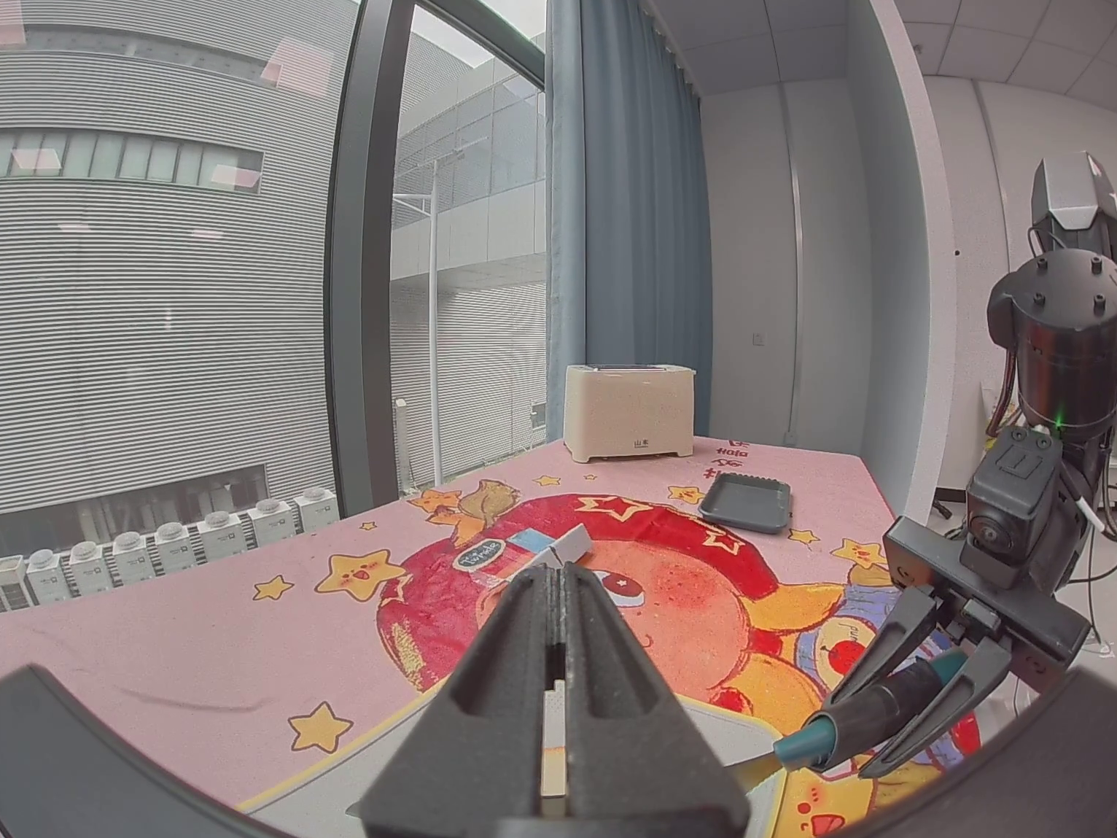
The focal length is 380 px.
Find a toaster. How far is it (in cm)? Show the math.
Location: (618, 412)
Edges: (628, 367), (629, 455)
Span in the image = √((629 - 628)² + (455 - 367)²) = 88 px
Physical span ≈ 15.5 cm
Depth = focal length × physical span / span in the image = 380 × 15.5 / 88 = 66.9 cm
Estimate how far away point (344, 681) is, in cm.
18.5
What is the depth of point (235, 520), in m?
0.608
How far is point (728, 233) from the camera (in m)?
2.551
